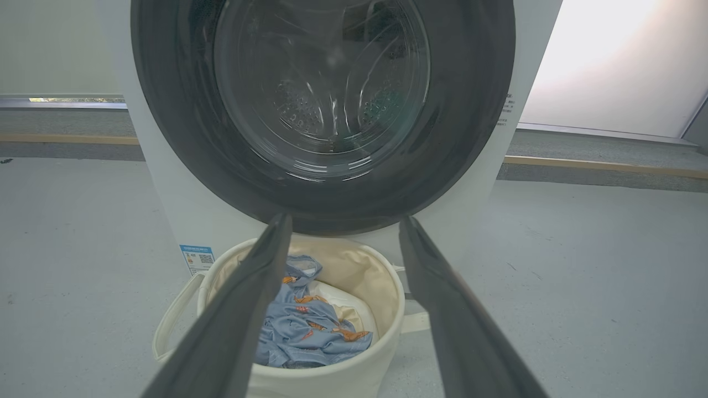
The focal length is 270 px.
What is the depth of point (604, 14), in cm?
113.6
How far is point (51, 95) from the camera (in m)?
1.182
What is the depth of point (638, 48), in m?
1.196
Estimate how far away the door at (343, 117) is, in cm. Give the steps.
Actual size: about 46.0 cm
Endpoints: (154, 117), (497, 117)
Size in the image = 497 - 154 = 343 px
Depth = focal length * actual size / size in the image = 270 * 46.0 / 343 = 36.2 cm
